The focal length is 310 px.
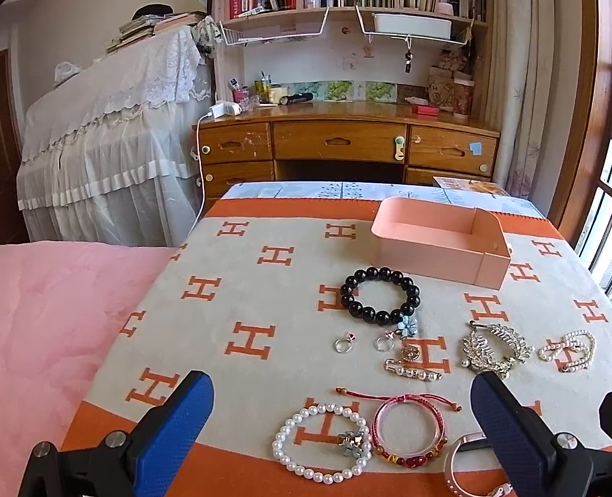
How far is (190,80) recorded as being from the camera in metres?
1.165

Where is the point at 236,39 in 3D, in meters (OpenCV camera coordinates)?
(-0.345, -0.983, 1.179)

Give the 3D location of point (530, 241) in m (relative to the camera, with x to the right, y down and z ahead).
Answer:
(0.371, -0.024, 0.418)

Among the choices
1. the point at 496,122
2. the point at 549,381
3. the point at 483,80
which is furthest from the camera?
the point at 483,80

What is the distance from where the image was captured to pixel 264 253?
430 millimetres

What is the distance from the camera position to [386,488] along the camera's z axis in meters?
0.166

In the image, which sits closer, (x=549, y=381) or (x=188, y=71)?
(x=549, y=381)

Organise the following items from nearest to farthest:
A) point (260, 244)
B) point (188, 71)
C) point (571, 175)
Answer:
point (260, 244) → point (571, 175) → point (188, 71)

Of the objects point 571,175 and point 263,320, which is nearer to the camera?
point 263,320

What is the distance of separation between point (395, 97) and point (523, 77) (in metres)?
0.724

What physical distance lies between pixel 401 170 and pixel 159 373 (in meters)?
1.064

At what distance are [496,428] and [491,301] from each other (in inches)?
11.39

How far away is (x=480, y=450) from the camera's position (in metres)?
0.175

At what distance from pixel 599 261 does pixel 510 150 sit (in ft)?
1.663

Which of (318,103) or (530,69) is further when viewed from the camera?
(318,103)

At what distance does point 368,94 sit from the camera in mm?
1423

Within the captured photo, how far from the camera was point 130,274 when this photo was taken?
0.643 m

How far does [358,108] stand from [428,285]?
1.068 meters

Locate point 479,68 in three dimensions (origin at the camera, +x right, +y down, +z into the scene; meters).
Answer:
(0.721, -0.828, 1.036)

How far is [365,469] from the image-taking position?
181 millimetres

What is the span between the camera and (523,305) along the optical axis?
30.2 centimetres

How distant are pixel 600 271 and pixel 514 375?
79.9 centimetres

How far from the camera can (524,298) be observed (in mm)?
311
